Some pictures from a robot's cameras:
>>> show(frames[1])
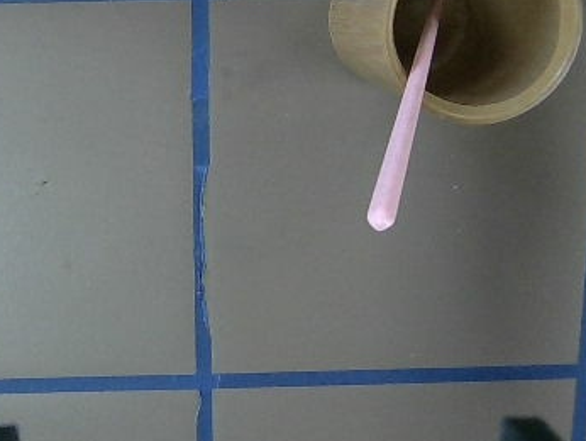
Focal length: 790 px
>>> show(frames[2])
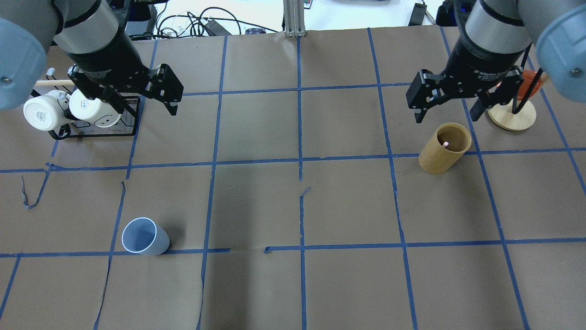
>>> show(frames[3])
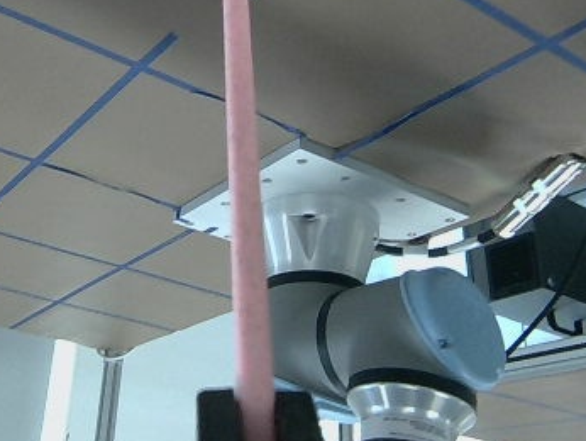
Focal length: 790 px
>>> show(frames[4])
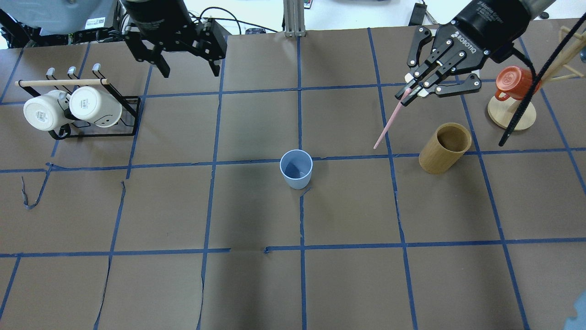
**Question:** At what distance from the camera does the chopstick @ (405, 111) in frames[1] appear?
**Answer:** Approximately 311 mm.

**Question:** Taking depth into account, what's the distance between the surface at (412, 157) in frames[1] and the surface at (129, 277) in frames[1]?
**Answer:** Approximately 184 mm.

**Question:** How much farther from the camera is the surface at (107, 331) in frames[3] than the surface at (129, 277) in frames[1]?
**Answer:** 1011 mm.

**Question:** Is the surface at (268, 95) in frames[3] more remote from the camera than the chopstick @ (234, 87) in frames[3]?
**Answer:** Yes.

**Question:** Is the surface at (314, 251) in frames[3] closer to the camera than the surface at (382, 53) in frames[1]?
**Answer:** No.

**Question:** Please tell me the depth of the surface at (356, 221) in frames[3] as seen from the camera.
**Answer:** Approximately 896 mm.

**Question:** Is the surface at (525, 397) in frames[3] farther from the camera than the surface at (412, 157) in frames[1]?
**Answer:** Yes.

